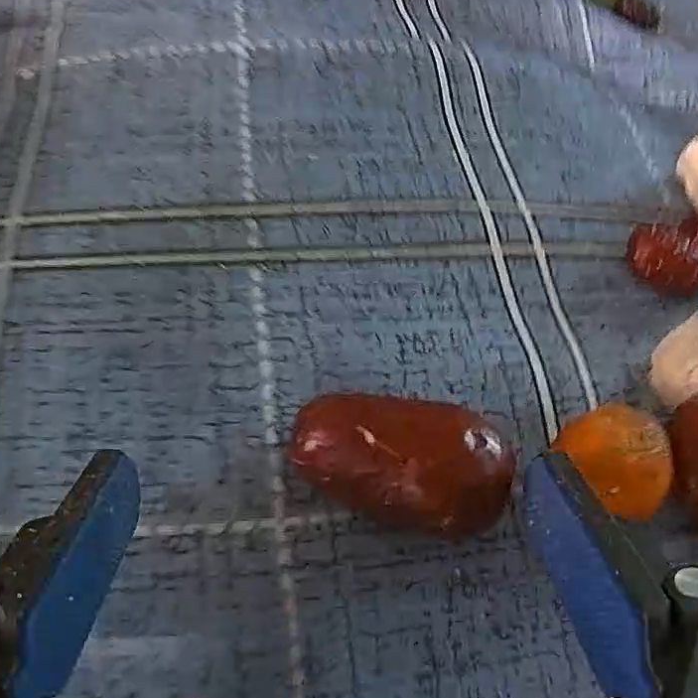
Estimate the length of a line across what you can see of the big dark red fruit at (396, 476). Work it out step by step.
Real span ≈ 2.7 cm
Opposite edges: (388, 527), (411, 397)
Span in the image = sqrt((411 - 388)^2 + (527 - 397)^2) = 132 px
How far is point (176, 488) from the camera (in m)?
0.13
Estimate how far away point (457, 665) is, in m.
0.11
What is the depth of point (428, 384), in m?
0.15
